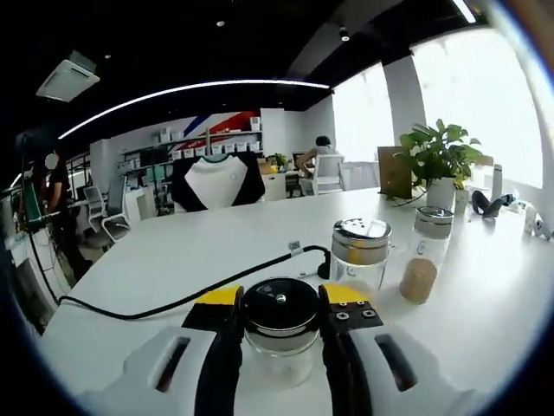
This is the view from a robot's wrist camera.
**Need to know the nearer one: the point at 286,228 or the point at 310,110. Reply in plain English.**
Between the point at 286,228 and the point at 310,110, the one that comes first in depth is the point at 286,228.

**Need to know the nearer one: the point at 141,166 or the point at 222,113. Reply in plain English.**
Between the point at 141,166 and the point at 222,113, the one that comes first in depth is the point at 141,166.

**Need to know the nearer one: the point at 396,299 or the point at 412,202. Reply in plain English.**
Between the point at 396,299 and the point at 412,202, the one that comes first in depth is the point at 396,299.

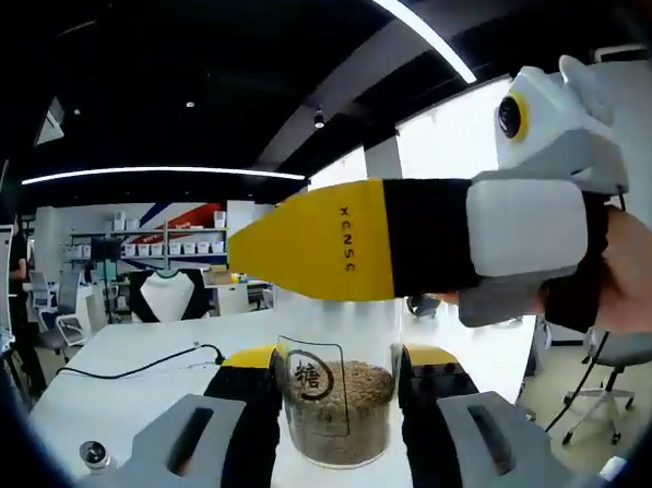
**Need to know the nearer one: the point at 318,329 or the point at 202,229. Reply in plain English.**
Between the point at 318,329 and the point at 202,229, the one that comes first in depth is the point at 318,329.

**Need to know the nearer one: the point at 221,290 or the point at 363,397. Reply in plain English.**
Between the point at 221,290 and the point at 363,397, the one that comes first in depth is the point at 363,397.

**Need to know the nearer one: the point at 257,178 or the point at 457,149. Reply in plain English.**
Between the point at 257,178 and the point at 457,149, the one that comes first in depth is the point at 457,149.

